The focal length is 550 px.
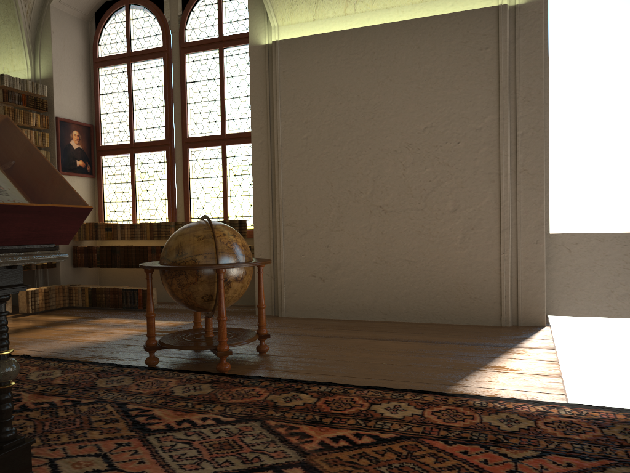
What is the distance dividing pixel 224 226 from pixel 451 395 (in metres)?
2.59

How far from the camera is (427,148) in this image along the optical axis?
23.4 ft

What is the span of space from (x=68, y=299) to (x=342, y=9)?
647 cm

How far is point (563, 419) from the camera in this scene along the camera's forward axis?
3.51 m

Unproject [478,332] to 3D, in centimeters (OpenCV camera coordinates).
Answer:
(196, 101, 653)

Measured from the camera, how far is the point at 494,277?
6.89 metres

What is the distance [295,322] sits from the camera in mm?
7487

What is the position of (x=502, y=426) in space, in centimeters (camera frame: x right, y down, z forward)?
(117, 111, 340)

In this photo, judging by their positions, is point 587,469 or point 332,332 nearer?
point 587,469

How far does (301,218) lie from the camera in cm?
781

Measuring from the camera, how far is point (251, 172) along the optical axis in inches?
361

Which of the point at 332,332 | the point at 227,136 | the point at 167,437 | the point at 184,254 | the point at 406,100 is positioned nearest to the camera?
the point at 167,437

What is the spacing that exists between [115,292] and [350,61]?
5222 millimetres

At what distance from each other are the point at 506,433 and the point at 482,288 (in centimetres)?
382

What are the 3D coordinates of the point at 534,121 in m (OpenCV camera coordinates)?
(2.71, -1.55, 6.72)

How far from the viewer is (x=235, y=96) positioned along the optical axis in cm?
922

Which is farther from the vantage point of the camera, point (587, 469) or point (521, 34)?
point (521, 34)

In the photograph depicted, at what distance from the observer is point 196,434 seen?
339cm

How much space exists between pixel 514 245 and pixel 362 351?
8.56 feet

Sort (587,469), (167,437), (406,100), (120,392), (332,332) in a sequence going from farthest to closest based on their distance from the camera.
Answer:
(406,100), (332,332), (120,392), (167,437), (587,469)

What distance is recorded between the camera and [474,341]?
6017 millimetres

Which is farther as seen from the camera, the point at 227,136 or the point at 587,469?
the point at 227,136

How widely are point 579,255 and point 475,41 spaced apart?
3175mm
